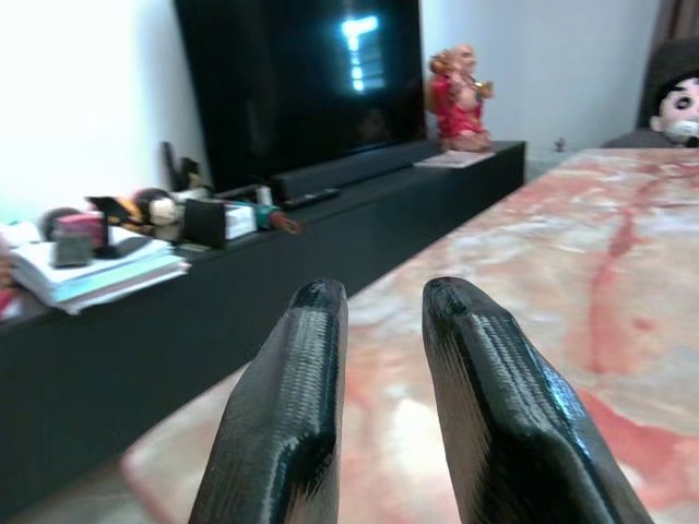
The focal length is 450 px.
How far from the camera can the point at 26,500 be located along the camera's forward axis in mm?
803

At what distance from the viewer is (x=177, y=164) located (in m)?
1.264

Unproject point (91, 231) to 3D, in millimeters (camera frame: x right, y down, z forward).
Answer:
(-491, -52, 833)

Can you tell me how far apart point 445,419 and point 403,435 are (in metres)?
0.130

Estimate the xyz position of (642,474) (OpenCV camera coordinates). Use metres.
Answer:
(0.112, 0.083, 0.173)

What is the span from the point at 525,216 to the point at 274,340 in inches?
18.08

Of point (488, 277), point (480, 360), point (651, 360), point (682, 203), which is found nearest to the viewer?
point (480, 360)

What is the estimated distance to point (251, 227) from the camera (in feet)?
3.454

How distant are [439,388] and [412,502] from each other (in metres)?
0.105

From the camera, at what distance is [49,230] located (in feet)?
3.300

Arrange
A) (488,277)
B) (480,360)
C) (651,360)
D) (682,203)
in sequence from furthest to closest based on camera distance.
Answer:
1. (682,203)
2. (488,277)
3. (651,360)
4. (480,360)

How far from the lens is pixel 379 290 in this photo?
35.0 cm

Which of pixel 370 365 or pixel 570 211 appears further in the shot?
pixel 570 211

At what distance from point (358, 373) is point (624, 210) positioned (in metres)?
0.377

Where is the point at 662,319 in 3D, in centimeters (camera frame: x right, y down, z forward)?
(18.7, 3.6, 27.1)

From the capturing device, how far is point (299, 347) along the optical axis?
6.8 cm

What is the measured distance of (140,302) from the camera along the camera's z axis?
85.3 cm

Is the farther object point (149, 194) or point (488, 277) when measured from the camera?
point (149, 194)

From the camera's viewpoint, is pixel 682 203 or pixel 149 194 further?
pixel 149 194

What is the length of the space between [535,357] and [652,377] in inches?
8.08

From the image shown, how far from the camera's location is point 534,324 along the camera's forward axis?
0.281 meters

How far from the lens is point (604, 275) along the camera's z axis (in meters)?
0.334

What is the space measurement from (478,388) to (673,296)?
0.303 meters
